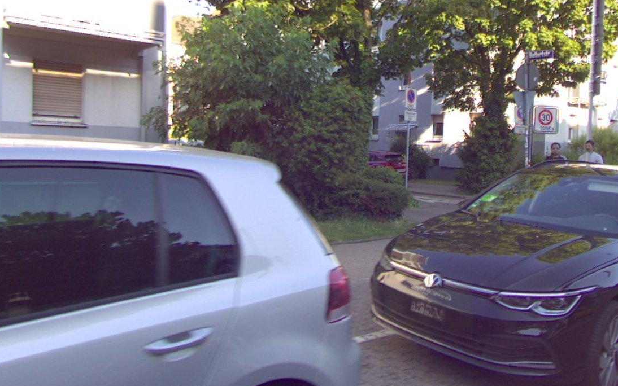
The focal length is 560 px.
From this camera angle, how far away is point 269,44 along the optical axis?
33.6 ft

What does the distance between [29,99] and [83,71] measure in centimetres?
130

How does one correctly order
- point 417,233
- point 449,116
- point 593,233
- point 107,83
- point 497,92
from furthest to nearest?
1. point 449,116
2. point 497,92
3. point 107,83
4. point 417,233
5. point 593,233

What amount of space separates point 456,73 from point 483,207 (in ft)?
63.8

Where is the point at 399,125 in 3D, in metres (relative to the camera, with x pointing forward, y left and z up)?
(31.31, -5.16, 3.66)

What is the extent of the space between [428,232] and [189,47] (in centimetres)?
868

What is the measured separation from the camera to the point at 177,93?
11.8 m

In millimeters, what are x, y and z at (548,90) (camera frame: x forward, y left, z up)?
(21311, -9336, 3835)

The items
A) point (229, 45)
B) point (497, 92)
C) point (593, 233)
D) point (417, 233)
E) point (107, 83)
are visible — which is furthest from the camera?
point (497, 92)

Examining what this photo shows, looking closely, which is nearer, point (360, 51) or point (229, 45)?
point (229, 45)

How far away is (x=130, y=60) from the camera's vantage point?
13.4 m

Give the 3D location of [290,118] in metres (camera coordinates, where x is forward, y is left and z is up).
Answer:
(10.71, 0.35, 1.37)

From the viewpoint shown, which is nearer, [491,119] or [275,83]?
[275,83]

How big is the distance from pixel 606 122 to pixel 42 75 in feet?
85.9

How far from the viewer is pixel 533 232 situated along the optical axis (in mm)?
4014

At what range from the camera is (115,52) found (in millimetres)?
13146

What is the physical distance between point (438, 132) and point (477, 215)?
26222mm

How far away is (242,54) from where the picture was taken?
33.4 ft

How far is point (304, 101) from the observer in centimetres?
1043

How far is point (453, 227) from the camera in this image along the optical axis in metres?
4.24

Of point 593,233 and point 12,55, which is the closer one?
point 593,233

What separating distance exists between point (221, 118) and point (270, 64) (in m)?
1.29

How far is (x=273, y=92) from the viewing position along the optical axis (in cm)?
1055
